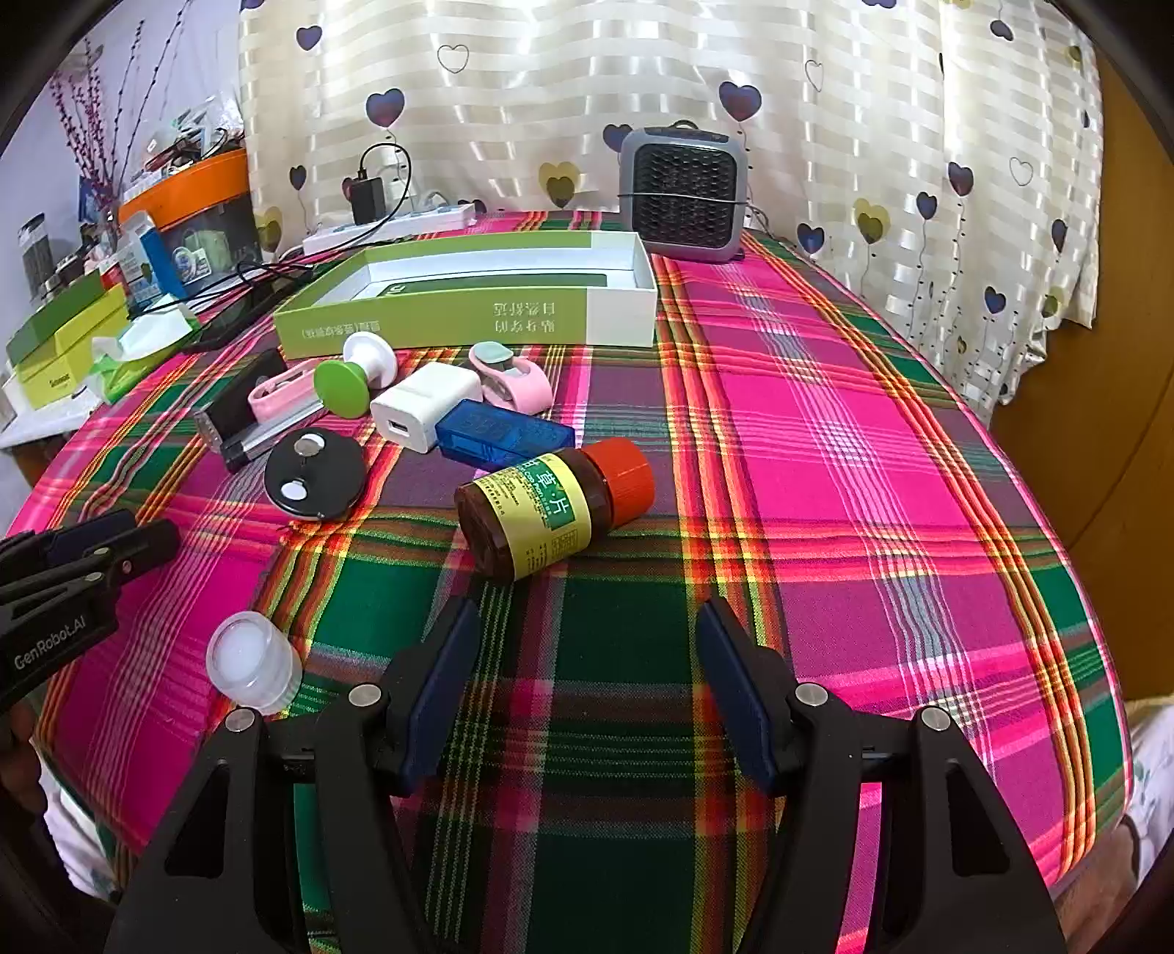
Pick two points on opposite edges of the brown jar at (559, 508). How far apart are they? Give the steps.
Physical size ≈ 2.9 cm
Edge pixels: (540, 456), (576, 552)
Size in the image = sqrt((576 - 540)^2 + (552 - 456)^2) = 103 px
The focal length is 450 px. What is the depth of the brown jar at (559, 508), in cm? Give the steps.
Depth = focal length * physical size / size in the image = 450 * 2.9 / 103 = 12.7 cm
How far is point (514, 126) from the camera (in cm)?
47.7
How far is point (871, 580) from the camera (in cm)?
13.2
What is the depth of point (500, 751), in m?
0.10
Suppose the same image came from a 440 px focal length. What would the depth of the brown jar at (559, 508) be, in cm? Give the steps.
Depth = focal length * physical size / size in the image = 440 * 2.9 / 103 = 12.4 cm
